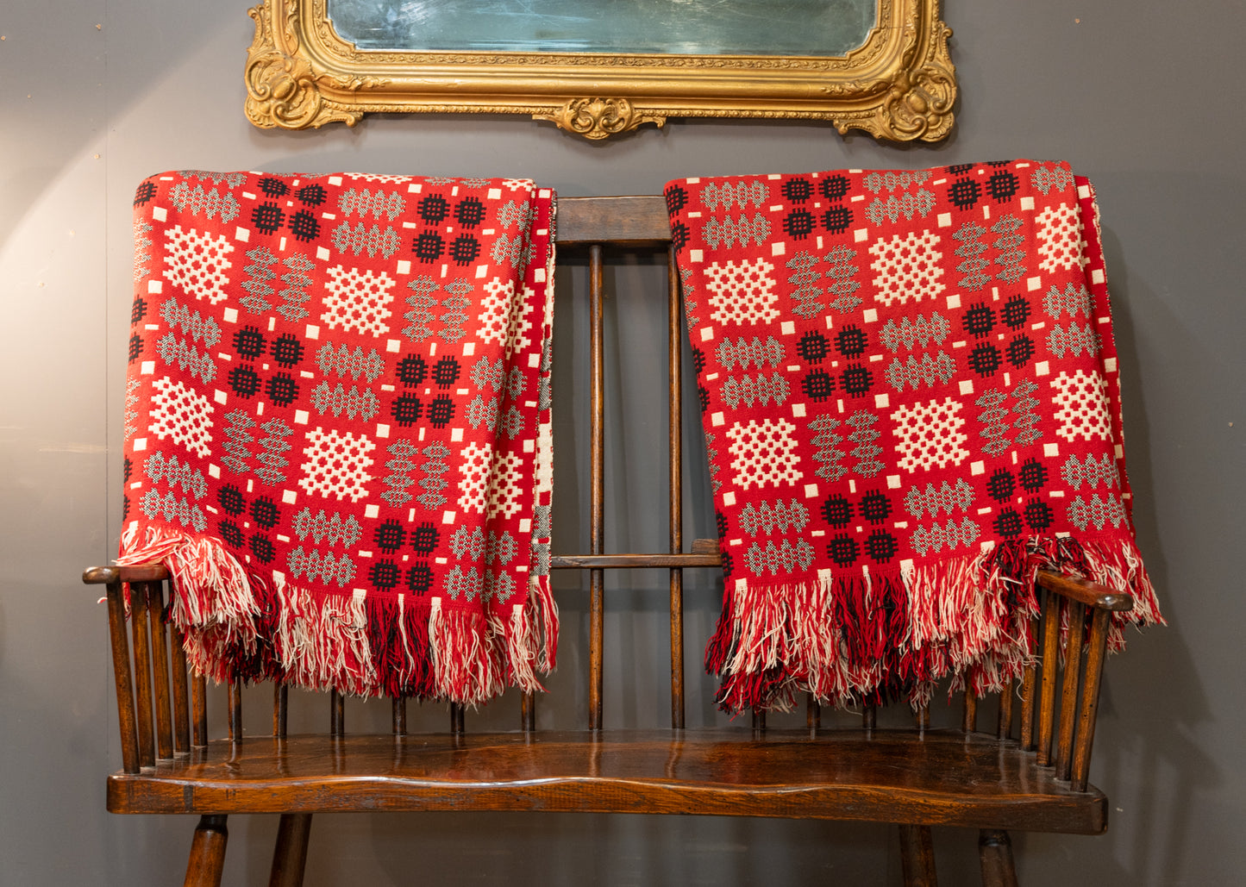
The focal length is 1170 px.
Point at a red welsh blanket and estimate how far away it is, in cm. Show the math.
Pixel: (901, 419)
Edge pixels: (901, 172), (901, 691)
Span in pixels = 691 - 172 = 519 px
Actual span ≈ 68.9 cm
Depth = focal length * actual span / span in pixels = 1170 * 68.9 / 519 = 155.3 cm
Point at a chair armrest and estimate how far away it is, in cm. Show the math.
Pixel: (1086, 592)
Edge pixels: (1038, 577), (1133, 607)
Span in pixels = sqrt((1133 - 1038)^2 + (607 - 577)^2) = 100 px
Actual span ≈ 10.8 cm
Depth = focal length * actual span / span in pixels = 1170 * 10.8 / 100 = 126.4 cm
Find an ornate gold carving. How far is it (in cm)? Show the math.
Pixel: (599, 117)
Edge pixels: (532, 116), (666, 119)
Span in pixels = sqrt((666 - 532)^2 + (119 - 116)^2) = 134 px
Actual span ≈ 19.1 cm
Depth = focal length * actual span / span in pixels = 1170 * 19.1 / 134 = 166.8 cm
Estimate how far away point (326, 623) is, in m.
1.51
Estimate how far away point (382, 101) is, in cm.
168.2
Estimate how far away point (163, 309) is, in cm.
150.5
